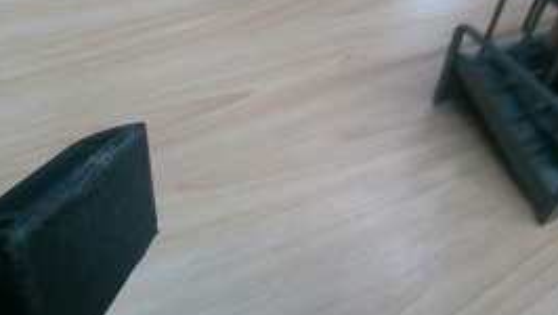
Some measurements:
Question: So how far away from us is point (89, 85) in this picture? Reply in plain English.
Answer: Depth: 10.7 in.

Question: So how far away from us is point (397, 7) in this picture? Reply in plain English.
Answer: Depth: 13.2 in.

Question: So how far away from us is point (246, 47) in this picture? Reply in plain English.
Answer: Depth: 11.8 in.

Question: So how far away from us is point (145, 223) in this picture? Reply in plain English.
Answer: Depth: 3.7 in.

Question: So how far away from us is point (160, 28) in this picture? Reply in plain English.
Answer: Depth: 12.2 in.

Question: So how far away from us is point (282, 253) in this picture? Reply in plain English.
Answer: Depth: 8.1 in.

